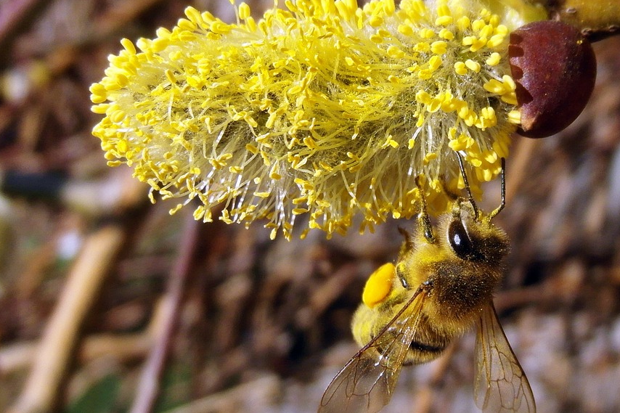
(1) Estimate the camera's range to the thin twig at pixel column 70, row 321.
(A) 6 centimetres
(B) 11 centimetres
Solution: B
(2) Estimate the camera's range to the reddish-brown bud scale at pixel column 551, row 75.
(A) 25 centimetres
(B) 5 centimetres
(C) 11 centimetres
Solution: B
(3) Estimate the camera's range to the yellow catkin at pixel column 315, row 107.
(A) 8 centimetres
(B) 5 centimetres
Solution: B
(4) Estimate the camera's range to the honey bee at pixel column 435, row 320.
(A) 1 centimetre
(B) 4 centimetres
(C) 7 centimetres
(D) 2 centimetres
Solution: C
